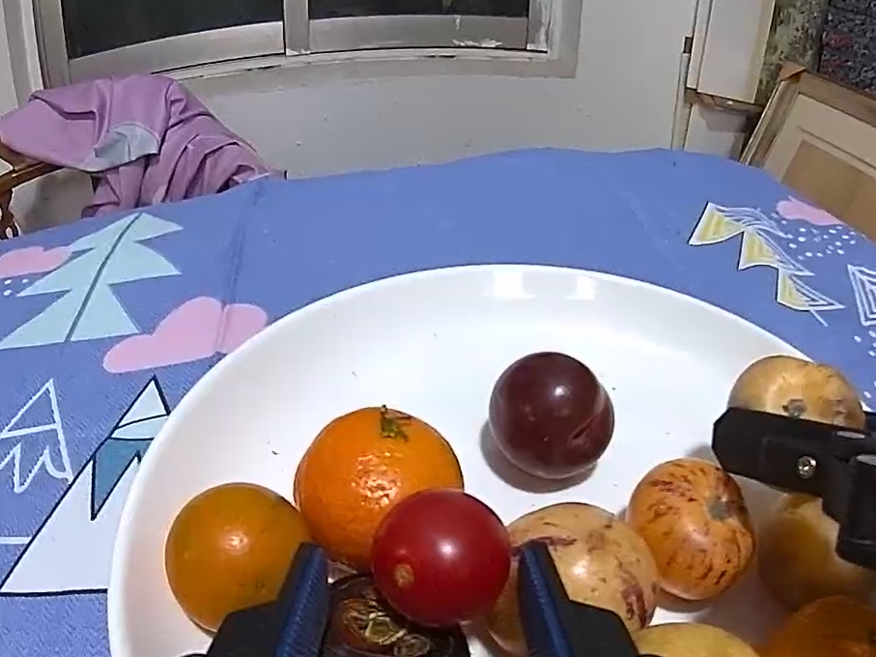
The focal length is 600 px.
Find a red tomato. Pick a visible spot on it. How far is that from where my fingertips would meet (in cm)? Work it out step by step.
Where the fingertips would meet: at (419, 570), depth: about 13.1 cm
Red tomato: at (438, 552), depth: about 12.0 cm
Ahead = object depth - fingertip depth = 12.0 - 13.1 = -1.1 cm
Right of the fingertips: about 0.4 cm
Down from the fingertips: about -0.7 cm
Straight-line distance = sqrt(ahead^2 + right^2 + down^2) = sqrt((-1.1)^2 + 0.4^2 + (-0.7)^2) = 1.4 cm
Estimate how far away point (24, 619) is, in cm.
15.2
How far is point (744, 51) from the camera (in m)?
1.072
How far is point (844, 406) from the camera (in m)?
0.141
